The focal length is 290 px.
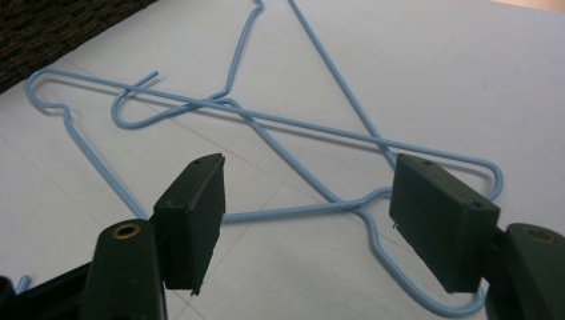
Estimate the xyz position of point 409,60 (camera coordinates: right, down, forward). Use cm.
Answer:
(11.5, -8.9, 25.9)

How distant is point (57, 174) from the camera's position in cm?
21.7

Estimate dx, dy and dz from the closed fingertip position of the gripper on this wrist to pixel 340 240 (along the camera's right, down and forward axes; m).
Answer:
(0.026, 0.041, 0.059)

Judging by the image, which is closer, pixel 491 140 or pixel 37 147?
pixel 491 140

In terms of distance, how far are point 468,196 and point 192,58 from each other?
27.8 cm

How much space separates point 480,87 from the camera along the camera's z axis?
23.3 centimetres

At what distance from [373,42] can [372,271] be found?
217 mm

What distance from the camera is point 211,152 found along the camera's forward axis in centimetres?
21.7

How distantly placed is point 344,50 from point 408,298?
21.7 cm

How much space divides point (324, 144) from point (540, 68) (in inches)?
7.76

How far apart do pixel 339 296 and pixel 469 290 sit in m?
0.09

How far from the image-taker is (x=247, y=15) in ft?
1.07

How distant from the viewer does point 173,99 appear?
250 mm

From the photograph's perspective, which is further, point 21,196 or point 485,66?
point 485,66

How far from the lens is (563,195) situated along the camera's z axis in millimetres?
176

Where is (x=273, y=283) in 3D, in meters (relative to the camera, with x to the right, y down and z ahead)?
(-0.005, 0.069, 0.160)

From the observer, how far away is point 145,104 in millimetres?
254

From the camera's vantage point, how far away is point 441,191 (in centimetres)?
7.6

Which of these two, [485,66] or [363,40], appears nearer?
[485,66]

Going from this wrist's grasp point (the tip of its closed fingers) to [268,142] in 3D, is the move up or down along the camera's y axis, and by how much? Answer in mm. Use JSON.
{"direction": "up", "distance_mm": 20}

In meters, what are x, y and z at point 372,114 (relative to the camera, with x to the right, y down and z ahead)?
(0.071, -0.036, 0.226)

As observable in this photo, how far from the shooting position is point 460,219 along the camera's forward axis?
6.9 cm

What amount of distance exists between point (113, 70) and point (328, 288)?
281mm

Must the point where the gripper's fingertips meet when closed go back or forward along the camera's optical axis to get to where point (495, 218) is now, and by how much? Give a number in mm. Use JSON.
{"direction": "back", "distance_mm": 44}

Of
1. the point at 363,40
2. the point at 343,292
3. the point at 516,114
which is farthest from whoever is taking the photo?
the point at 363,40

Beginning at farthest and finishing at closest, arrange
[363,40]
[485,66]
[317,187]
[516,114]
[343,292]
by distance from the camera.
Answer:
1. [363,40]
2. [485,66]
3. [516,114]
4. [317,187]
5. [343,292]

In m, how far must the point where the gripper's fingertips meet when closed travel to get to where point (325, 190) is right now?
0.08
